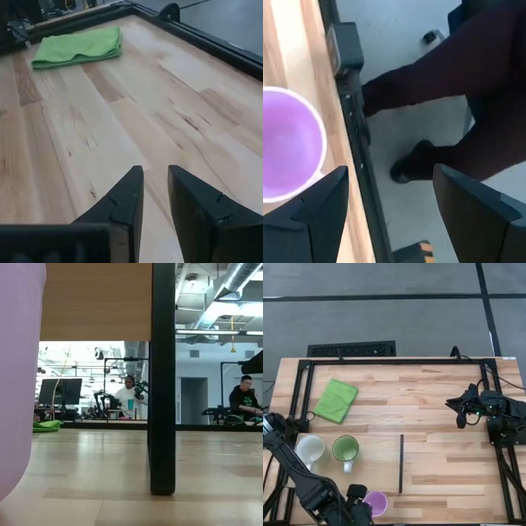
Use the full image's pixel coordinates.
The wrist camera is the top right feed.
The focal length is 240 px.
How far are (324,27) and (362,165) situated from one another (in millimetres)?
173

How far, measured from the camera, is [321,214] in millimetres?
63

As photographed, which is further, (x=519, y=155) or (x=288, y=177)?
(x=519, y=155)

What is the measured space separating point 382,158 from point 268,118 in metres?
0.946

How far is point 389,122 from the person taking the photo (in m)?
1.181

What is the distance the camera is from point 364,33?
1.182m

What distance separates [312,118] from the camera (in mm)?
186

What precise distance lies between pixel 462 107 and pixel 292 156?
117.9 centimetres

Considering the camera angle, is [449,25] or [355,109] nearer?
[355,109]

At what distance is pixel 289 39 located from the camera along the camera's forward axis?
26.5 centimetres

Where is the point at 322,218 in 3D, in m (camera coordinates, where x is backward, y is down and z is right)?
(-0.064, 0.024, -0.020)

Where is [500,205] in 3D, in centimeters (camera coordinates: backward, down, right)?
(-6.9, 2.1, 2.9)

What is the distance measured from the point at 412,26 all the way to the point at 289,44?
3.671 feet

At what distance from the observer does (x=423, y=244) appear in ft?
3.858

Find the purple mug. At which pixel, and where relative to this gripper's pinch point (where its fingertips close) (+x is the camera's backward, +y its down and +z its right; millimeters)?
[265, 143], offset (-128, -7, -136)

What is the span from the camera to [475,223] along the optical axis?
0.246 ft

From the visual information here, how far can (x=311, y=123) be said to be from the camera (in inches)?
7.55

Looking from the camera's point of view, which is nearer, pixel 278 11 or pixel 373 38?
pixel 278 11
